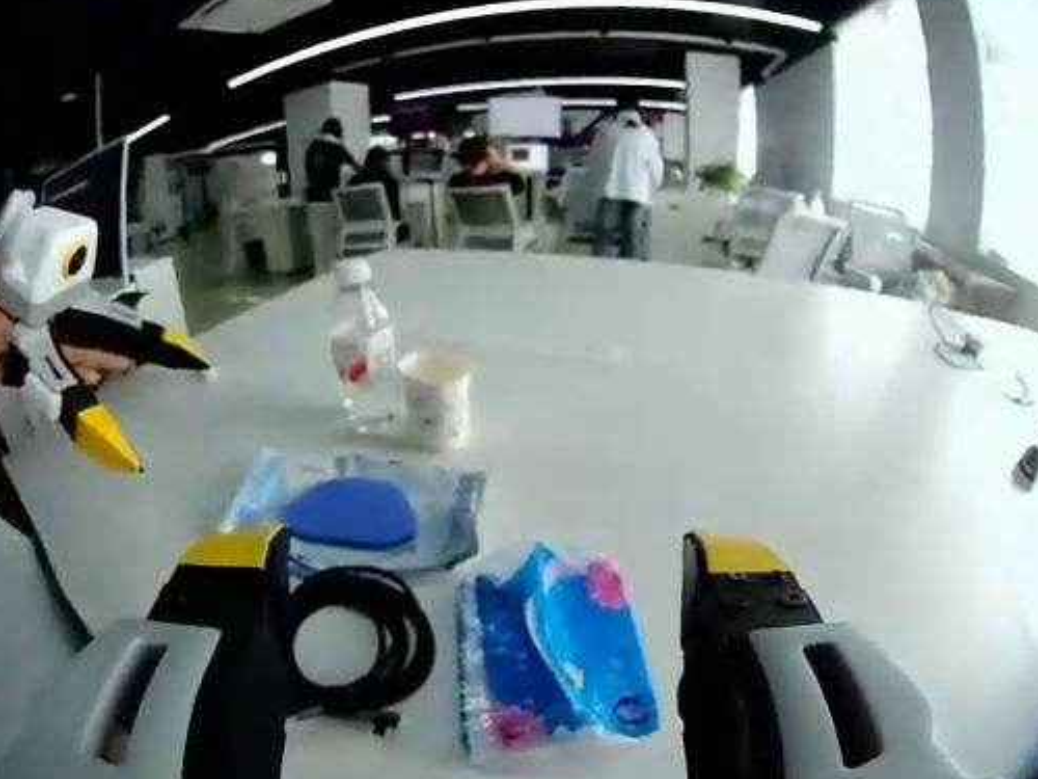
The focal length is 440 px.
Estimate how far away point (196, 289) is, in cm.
396.5
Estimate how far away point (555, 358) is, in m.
0.580
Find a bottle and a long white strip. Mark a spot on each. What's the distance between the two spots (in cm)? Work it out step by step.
Bottle: pixel (362, 343), depth ≈ 39.4 cm
Long white strip: pixel (565, 3), depth ≈ 315.6 cm
Offset in the image plane ≈ 333.4 cm
Depth offset = 315.6 − 39.4 = 276.2 cm
Straight-line distance = √(offset in the image plane² + depth offset²) = √(333.4² + 276.2²) = 432.9 cm
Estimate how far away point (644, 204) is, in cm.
269.8
